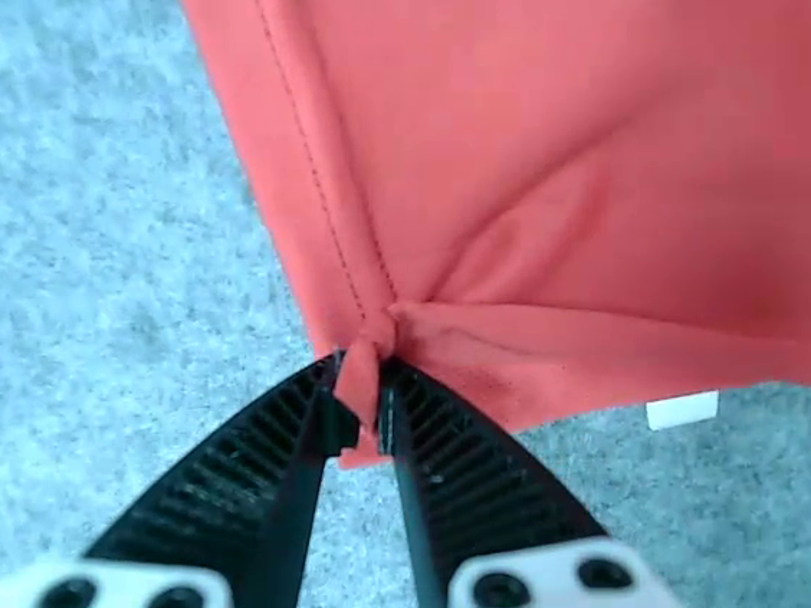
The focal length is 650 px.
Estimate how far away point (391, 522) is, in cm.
15.9
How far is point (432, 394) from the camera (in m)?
0.114
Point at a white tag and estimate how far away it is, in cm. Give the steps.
Location: (682, 413)
Edges: (647, 417), (718, 404)
Apparent size = sqrt((718 - 647)^2 + (417 - 404)^2) = 72 px
True size ≈ 1.6 cm
Distance = focal length * true size / apparent size = 650 * 1.6 / 72 = 14.4 cm
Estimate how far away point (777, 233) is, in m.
0.126
